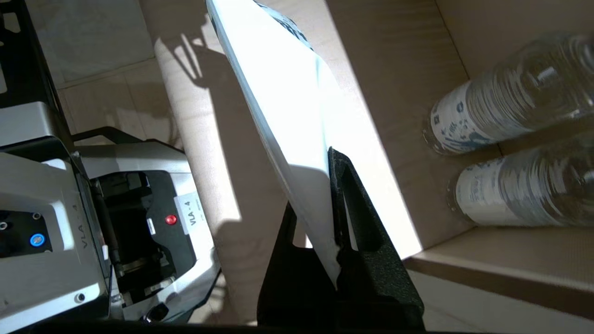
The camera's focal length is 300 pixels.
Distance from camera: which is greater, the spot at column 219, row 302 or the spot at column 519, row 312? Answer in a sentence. The spot at column 219, row 302 is deeper.
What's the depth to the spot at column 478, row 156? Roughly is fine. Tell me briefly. Estimated at 37 cm.
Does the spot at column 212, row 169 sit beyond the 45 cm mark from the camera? Nope
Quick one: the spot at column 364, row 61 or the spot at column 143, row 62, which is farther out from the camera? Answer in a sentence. The spot at column 143, row 62 is deeper.
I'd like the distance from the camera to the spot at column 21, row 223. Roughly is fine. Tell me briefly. About 40 cm from the camera.
